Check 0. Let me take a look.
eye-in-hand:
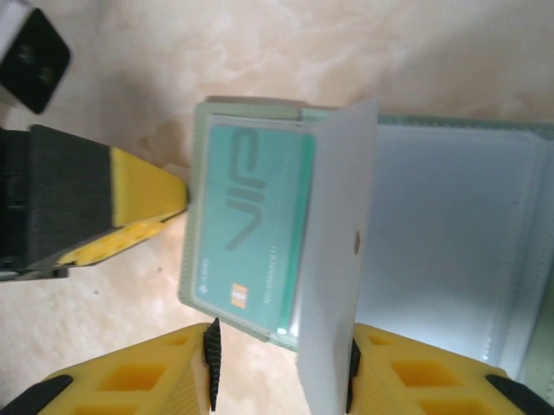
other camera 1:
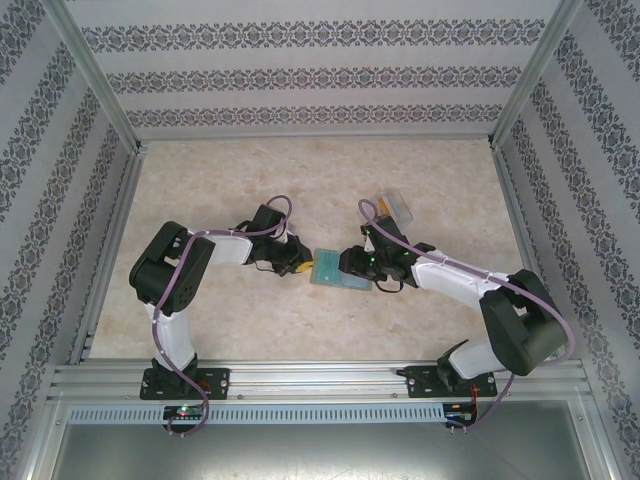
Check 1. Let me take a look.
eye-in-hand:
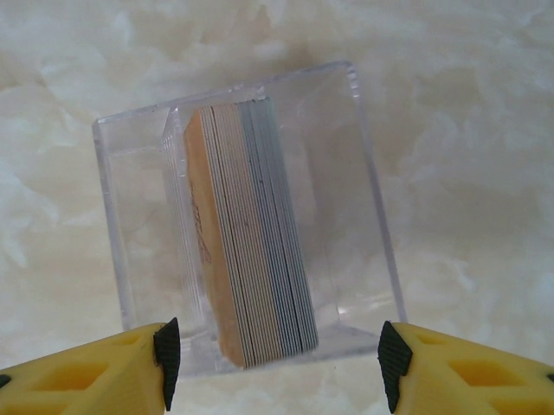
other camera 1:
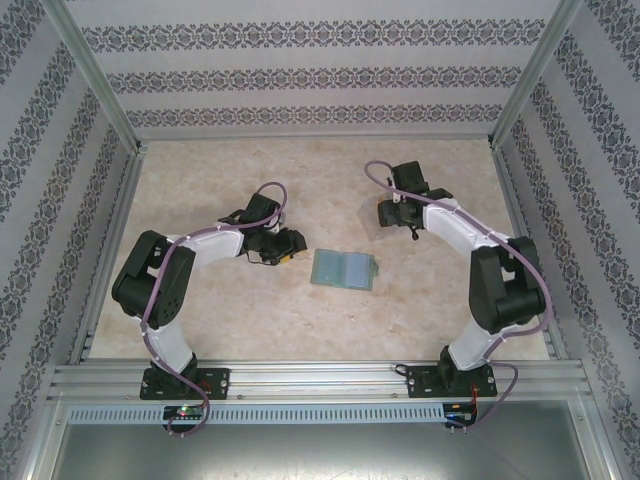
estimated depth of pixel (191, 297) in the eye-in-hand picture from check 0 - 17.6 cm
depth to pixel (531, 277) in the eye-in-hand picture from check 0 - 10.4 cm
